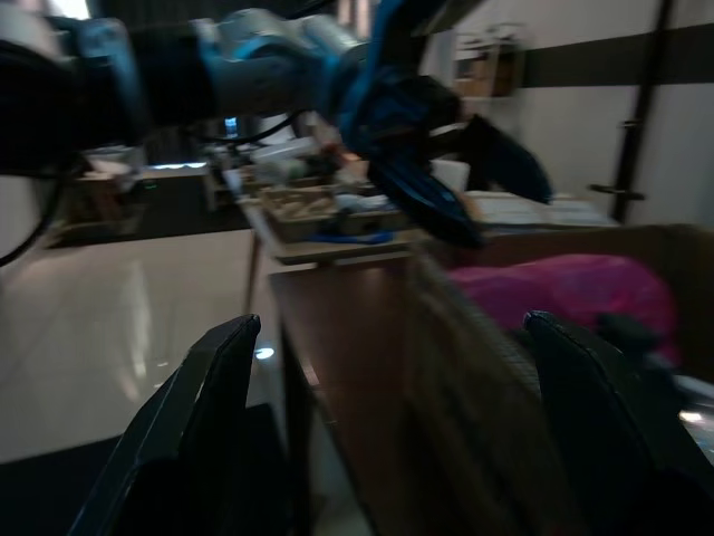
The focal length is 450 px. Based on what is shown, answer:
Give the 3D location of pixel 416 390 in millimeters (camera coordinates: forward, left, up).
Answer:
(433, -60, -121)

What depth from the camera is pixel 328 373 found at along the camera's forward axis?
0.51m

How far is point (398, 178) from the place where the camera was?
25.7 cm

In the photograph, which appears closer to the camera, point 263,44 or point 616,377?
point 616,377

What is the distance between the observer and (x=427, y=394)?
399mm

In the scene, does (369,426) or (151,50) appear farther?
(369,426)

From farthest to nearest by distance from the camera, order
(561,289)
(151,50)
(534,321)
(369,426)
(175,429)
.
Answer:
(369,426)
(561,289)
(151,50)
(534,321)
(175,429)

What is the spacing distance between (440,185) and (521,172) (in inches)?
2.16

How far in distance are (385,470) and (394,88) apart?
306 millimetres

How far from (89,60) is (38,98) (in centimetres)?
3.4

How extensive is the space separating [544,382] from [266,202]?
949 mm

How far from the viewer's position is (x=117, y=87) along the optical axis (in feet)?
0.80

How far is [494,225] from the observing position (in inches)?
30.08

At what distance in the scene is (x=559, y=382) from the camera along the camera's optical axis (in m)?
0.09

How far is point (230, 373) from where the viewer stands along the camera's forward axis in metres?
0.09

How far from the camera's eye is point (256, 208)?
3.242 ft

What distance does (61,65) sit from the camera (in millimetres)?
227

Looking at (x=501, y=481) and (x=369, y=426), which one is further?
(x=369, y=426)

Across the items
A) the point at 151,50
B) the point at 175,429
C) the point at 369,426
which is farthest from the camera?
the point at 369,426

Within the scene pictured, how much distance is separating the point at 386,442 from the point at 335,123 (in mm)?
287

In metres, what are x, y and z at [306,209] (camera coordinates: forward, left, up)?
(0.991, 0.107, 0.122)

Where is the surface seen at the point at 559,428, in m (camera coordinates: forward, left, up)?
(0.092, -0.042, -0.034)

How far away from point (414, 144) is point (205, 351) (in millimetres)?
206
